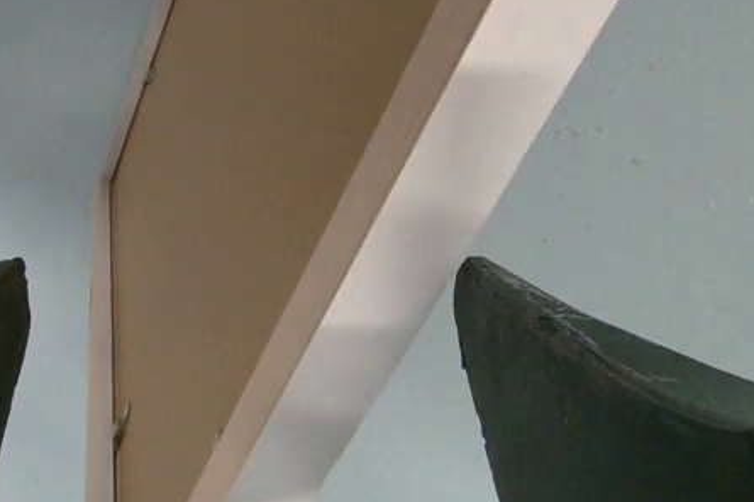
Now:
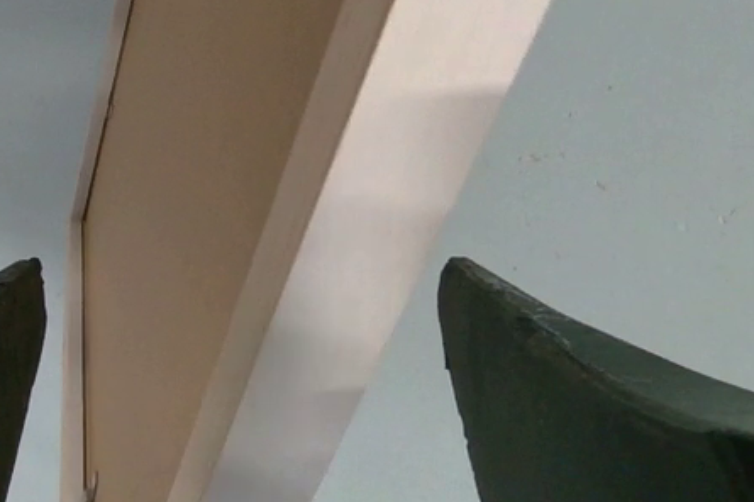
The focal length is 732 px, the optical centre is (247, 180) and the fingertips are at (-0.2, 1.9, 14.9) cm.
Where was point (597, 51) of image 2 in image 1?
[645, 31]
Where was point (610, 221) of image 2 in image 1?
[642, 196]
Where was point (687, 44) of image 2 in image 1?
[734, 27]
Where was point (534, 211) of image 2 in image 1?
[568, 184]
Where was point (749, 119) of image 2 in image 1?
out of view
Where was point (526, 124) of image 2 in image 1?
[569, 99]
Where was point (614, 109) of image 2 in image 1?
[655, 87]
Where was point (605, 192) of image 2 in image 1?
[639, 167]
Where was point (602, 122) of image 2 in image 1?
[643, 100]
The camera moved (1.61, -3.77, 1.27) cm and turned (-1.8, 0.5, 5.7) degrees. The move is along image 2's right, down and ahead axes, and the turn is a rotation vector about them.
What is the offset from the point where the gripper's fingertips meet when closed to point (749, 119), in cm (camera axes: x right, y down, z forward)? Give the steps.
In image 1: out of view, so can't triangulate
Depth: about 26.5 cm
Right of the camera: about 18.4 cm
Down from the camera: about -2.2 cm
Offset = (right, down, depth) - fingertips = (18.4, -2.2, 26.5) - (-0.2, 1.9, 14.9) = (18.6, -4.1, 11.6) cm
Would closing now pinch that exact spot? no
